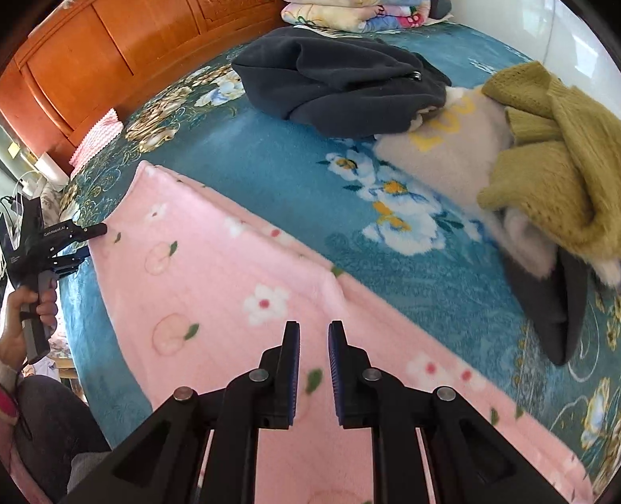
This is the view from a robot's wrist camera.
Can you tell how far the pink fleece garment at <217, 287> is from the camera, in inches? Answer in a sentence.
It's roughly 8.0 inches from the lens.
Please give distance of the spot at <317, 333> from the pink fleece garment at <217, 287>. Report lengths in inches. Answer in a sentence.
The distance is about 3.9 inches.
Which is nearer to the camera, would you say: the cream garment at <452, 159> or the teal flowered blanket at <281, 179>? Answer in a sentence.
The closer one is the cream garment.
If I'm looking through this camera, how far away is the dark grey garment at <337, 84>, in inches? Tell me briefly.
About 8.9 inches.
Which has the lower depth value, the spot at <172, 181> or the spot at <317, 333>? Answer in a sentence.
That's the spot at <317, 333>.
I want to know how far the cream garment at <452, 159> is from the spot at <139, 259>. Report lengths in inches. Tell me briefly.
Roughly 14.0 inches.
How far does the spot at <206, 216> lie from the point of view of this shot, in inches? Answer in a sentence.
It's roughly 9.3 inches from the lens.
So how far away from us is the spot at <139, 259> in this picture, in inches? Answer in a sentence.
Its depth is about 9.3 inches.
